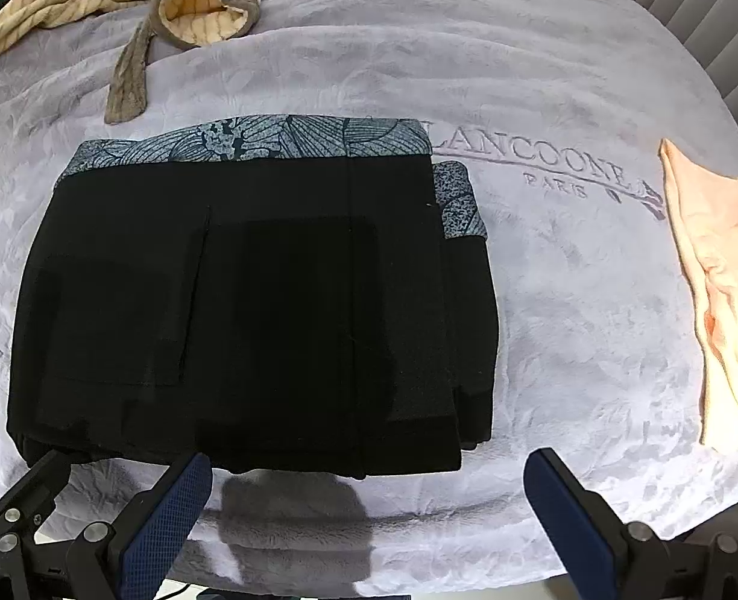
What's the straight distance from the surface at (x=356, y=506) over to the surface at (x=213, y=159)?
Close to 21 cm.

nearer the camera? the surface at (x=685, y=407) or the surface at (x=311, y=413)
The surface at (x=311, y=413), I think.

Is the surface at (x=100, y=128) more remote from the camera than the surface at (x=356, y=506)? Answer yes or no.
Yes

What's the distance to the surface at (x=580, y=445) from the camera position?
About 19 cm.

is the surface at (x=363, y=273) further away than 7 cm from cam
Answer yes or no.
Yes

How far off is the surface at (x=213, y=159) from whoever took this picture?
Estimated at 19 cm.

Please determine how far apart the surface at (x=311, y=413) and the surface at (x=580, y=445) are.
I'd say 16 cm.

I need the actual distance from the surface at (x=100, y=128) to the surface at (x=685, y=407), not the on-screen one.
roughly 56 cm

